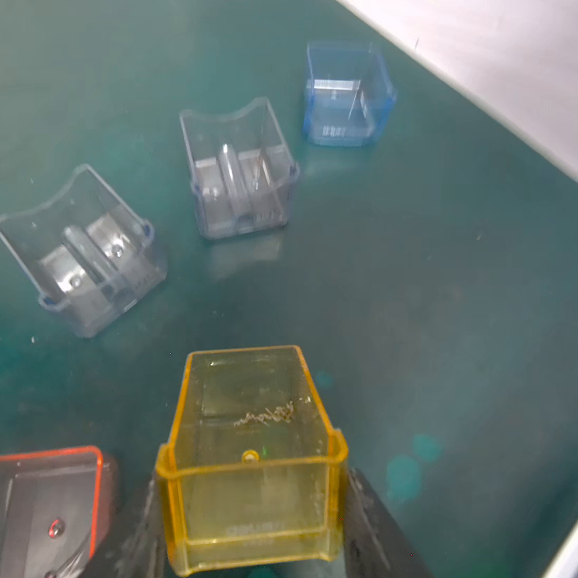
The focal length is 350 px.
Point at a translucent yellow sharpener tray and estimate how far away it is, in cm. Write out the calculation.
Position in the image: (231, 505)
Opposite edges: (156, 467), (347, 447)
Apparent size = √((347 - 156)² + (467 - 447)²) = 192 px
Physical size ≈ 4.7 cm
Depth = focal length × physical size / apparent size = 350 × 4.7 / 192 = 8.6 cm
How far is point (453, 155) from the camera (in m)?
0.25
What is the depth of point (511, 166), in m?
0.25
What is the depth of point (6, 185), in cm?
21.8
